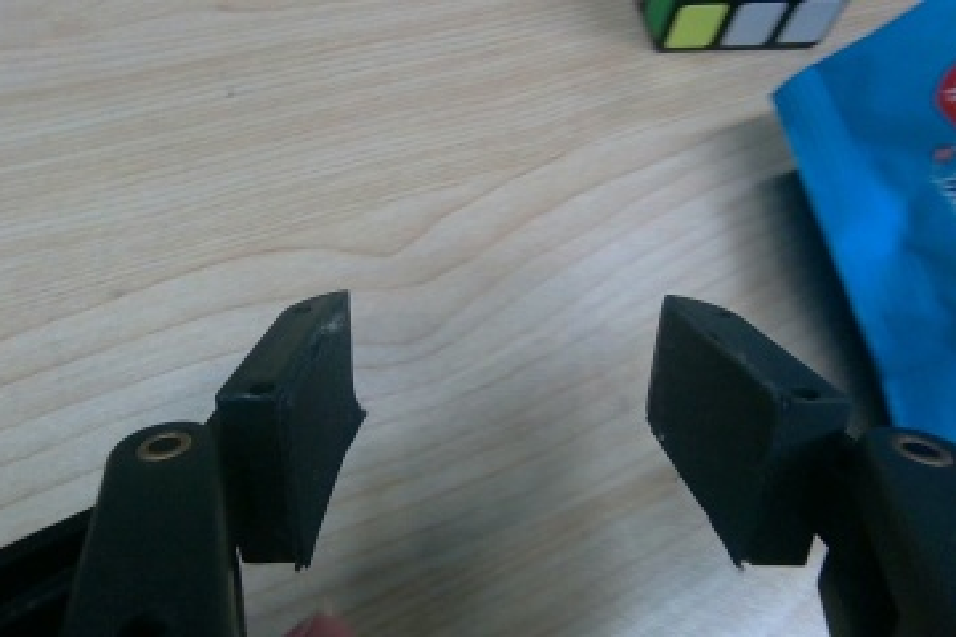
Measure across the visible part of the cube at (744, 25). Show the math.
True size ≈ 5.8 cm
Endpoints: (649, 25), (832, 25)
Size in the image = 832 - 649 = 183 px
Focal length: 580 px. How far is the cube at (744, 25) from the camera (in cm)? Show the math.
Distance from the camera = focal length · true size / size in the image = 580 · 5.8 / 183 = 18.4 cm
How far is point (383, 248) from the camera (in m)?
0.15
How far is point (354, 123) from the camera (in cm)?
16.6
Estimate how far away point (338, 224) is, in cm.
15.0
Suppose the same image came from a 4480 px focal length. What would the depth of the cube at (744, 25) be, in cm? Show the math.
Distance from the camera = focal length · true size / size in the image = 4480 · 5.8 / 183 = 142.0 cm
